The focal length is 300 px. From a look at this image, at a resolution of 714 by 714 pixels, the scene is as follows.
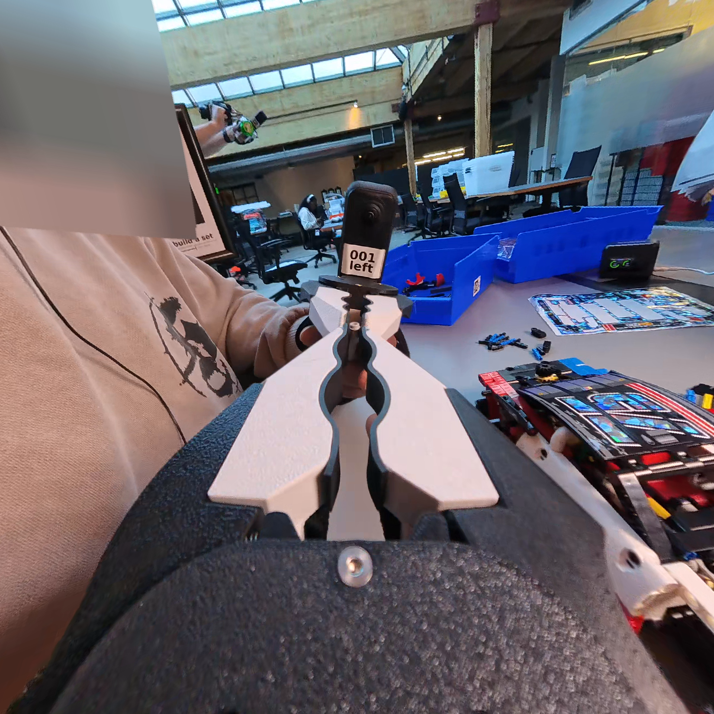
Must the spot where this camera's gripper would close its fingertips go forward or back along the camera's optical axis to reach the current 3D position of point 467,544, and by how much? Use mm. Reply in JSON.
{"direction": "back", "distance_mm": 100}

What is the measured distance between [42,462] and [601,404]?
1.034 feet

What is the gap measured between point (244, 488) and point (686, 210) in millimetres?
5752

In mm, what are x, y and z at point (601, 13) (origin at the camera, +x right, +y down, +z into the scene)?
(3043, -4267, 3722)

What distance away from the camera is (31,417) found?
0.159 m

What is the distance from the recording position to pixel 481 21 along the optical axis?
393.0cm

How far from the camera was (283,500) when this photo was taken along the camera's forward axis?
0.211ft

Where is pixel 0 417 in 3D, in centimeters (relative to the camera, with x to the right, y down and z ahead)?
(-17.7, 3.0, 14.9)

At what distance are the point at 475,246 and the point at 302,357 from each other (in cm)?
67.8

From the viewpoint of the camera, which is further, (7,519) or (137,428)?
(137,428)

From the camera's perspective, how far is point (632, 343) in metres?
0.360

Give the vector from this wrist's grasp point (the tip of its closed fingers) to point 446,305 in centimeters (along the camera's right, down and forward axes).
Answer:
(14.2, -6.6, 32.1)

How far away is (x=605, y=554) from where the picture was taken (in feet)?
0.464

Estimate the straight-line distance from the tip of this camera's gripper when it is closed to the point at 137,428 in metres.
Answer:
0.187

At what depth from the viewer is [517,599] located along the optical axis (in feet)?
0.151

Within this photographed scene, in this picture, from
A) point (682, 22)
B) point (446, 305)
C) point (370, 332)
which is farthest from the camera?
point (682, 22)

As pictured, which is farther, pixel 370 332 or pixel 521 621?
pixel 370 332

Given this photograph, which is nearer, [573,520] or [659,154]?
[573,520]

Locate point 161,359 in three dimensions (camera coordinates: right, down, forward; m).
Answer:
(-0.177, 0.002, 0.272)

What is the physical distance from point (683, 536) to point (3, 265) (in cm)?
37.1

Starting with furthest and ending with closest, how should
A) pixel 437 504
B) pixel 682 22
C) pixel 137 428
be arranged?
pixel 682 22 → pixel 137 428 → pixel 437 504

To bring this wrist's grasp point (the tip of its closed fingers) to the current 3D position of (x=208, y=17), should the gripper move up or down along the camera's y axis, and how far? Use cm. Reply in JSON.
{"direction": "up", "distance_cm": 467.4}

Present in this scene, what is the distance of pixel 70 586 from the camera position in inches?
5.93

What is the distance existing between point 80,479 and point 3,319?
9.7 cm

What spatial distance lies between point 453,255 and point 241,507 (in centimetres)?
74.3

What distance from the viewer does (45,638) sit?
143mm

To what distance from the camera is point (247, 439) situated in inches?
3.03
